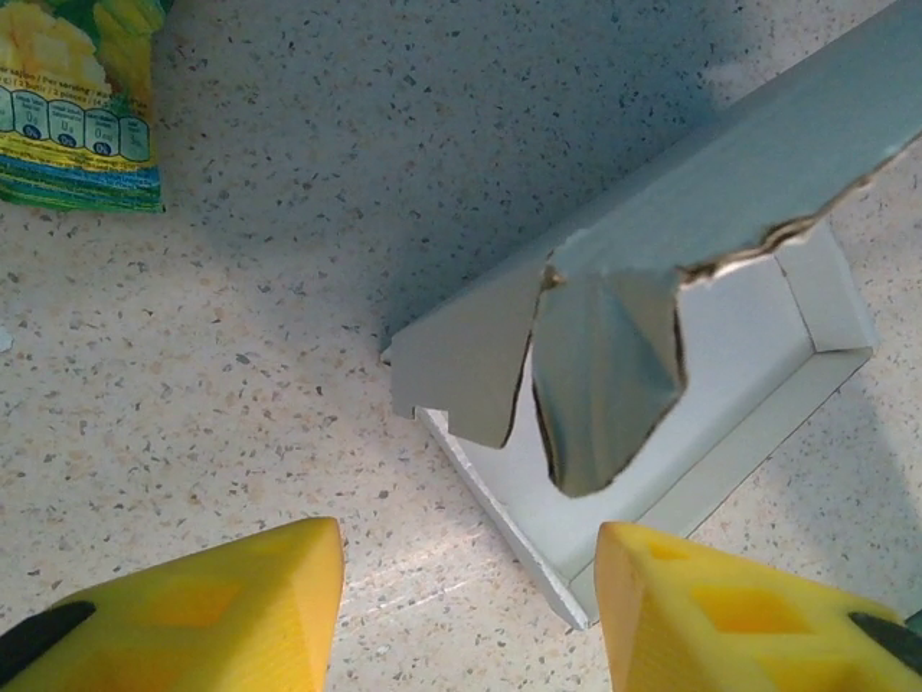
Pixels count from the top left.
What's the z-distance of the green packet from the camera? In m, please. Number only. 0.156
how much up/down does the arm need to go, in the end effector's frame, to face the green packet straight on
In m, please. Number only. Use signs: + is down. -0.051
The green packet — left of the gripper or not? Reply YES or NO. YES
